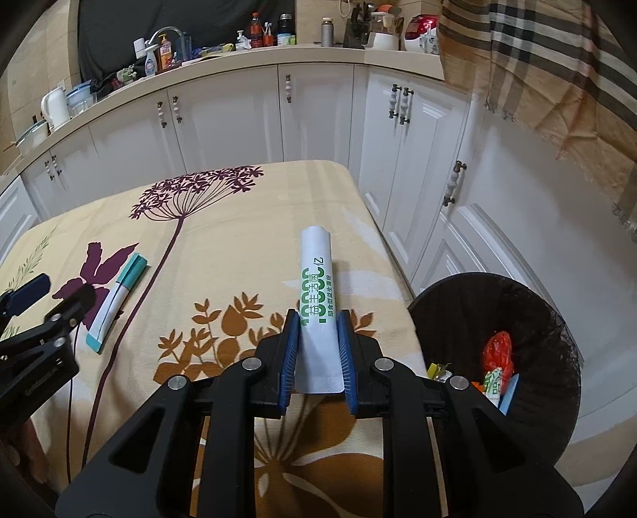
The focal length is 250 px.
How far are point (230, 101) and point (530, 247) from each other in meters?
1.012

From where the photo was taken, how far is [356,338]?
97 millimetres

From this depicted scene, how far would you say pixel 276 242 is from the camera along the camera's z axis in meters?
0.187

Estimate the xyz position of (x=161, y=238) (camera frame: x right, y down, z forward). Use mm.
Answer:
(-149, -17, 196)

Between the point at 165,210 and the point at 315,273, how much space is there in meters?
0.197

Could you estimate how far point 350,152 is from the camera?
40.51 inches

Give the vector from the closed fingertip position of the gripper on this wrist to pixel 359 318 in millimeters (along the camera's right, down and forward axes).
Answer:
(22, 0, 12)

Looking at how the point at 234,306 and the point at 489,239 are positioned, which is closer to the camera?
the point at 234,306

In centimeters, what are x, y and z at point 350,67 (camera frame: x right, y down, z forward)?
(11.7, -72.9, 73.8)

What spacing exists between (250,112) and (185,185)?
2.407ft

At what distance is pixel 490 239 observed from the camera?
16.23 inches

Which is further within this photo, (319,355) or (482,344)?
(482,344)

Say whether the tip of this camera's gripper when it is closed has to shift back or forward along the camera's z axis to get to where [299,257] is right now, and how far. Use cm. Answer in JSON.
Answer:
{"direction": "forward", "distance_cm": 4.7}

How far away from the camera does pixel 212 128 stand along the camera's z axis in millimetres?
813

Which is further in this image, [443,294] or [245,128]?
[245,128]

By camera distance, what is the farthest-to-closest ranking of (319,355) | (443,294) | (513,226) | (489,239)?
(489,239) > (513,226) > (443,294) > (319,355)

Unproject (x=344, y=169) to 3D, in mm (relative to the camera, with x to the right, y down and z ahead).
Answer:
(29, -102, 272)

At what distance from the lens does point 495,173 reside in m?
0.363

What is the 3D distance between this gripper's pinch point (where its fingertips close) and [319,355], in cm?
2.5

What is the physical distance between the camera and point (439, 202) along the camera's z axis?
566 mm

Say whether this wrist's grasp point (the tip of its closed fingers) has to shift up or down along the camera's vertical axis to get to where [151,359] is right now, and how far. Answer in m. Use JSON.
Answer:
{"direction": "down", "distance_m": 0.029}

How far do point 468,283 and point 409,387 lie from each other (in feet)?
0.796

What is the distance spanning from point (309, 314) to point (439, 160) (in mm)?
576

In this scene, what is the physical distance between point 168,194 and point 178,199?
27 mm

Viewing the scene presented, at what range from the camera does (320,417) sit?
0.341ft

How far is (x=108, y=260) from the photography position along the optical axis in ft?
0.582

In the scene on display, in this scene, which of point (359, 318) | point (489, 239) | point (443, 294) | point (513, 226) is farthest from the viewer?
point (489, 239)
